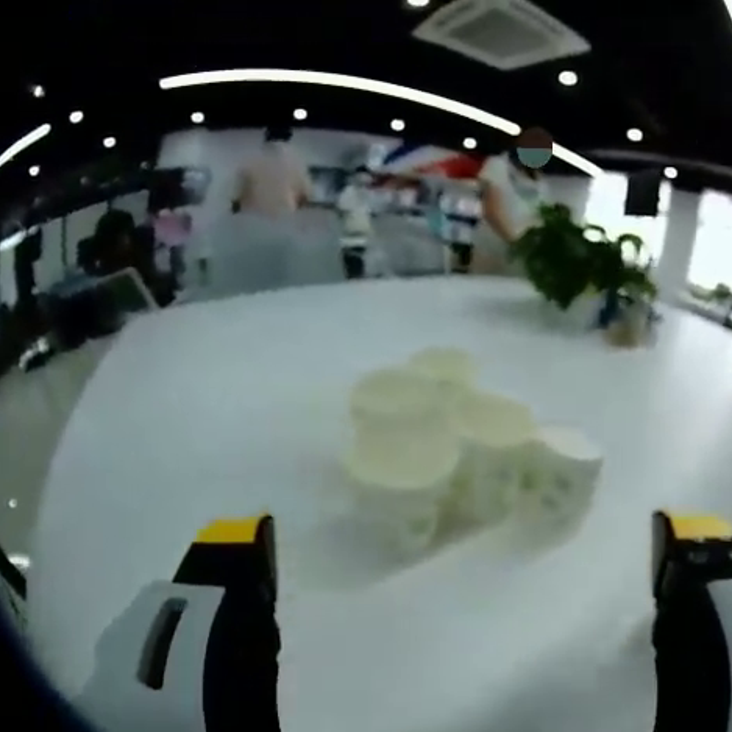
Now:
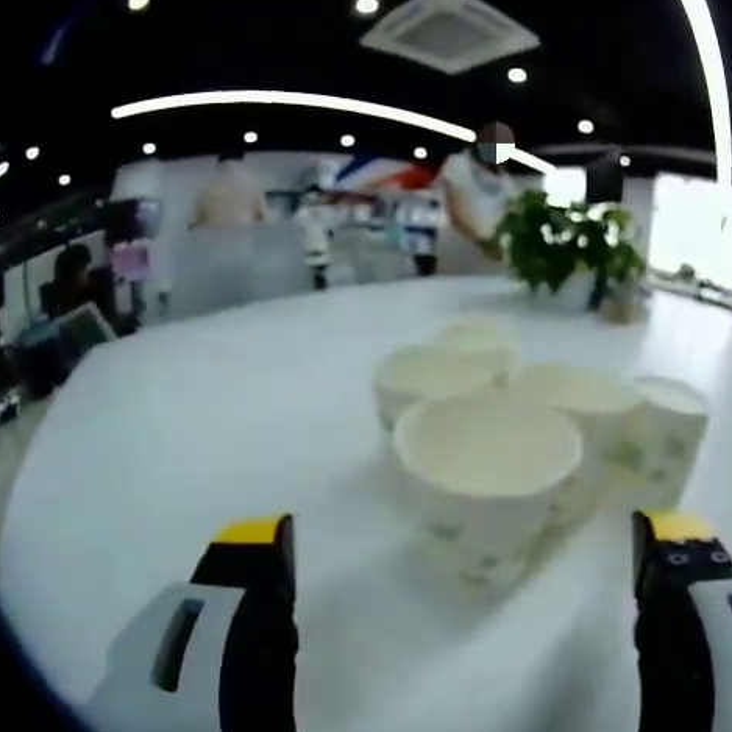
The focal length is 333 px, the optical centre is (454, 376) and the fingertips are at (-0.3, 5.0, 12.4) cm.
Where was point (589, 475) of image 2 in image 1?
[482, 494]
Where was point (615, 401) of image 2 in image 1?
[512, 438]
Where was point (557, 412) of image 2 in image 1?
[459, 441]
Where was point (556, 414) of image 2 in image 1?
[457, 442]
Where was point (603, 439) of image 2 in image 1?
[493, 467]
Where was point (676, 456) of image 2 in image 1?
[564, 491]
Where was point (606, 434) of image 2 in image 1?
[495, 464]
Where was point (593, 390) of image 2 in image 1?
[504, 425]
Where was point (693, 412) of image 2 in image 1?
[584, 457]
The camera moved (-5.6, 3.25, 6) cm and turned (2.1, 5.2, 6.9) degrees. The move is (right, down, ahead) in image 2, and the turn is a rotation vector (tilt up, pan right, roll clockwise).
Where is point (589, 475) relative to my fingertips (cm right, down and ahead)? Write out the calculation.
Match in image 1: (482, 494)
Lens distortion: too large to triangulate
Depth ≈ 16.1 cm
Right of the camera ≈ 7.1 cm
Down from the camera ≈ 5.2 cm
From the fingertips = (right, down, depth) − fingertips = (7.1, 5.2, 16.1) − (-0.3, 5.0, 12.4) = (7.4, 0.2, 3.7) cm
If I closed now, would that point be between the fingertips? no
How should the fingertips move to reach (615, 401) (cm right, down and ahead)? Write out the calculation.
Match in image 1: (512, 438)
Lens distortion: too large to triangulate
Depth ≈ 15.7 cm
Right of the camera ≈ 8.3 cm
Down from the camera ≈ 1.3 cm
From the fingertips = (right, down, depth) − fingertips = (8.3, 1.3, 15.7) − (-0.3, 5.0, 12.4) = (8.6, -3.7, 3.3) cm
If I closed now, would that point be between the fingertips? no
